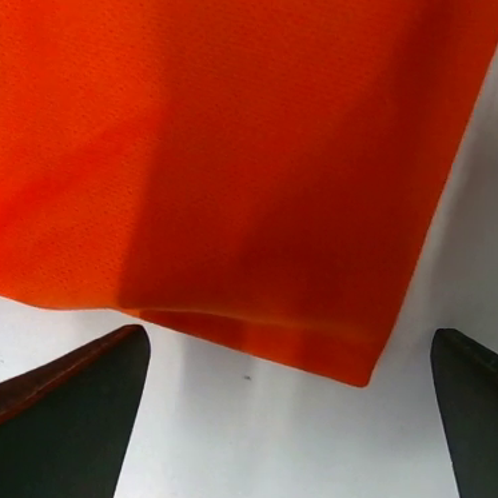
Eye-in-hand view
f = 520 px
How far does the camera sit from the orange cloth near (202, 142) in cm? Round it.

13 cm

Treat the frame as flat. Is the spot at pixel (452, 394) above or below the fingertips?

below

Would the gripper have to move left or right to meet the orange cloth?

left

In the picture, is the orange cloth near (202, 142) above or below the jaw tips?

above

